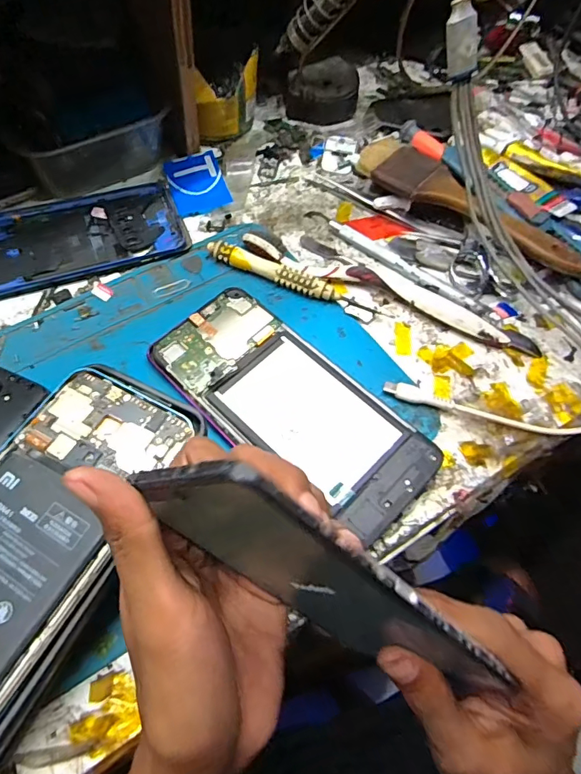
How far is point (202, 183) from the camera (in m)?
0.358
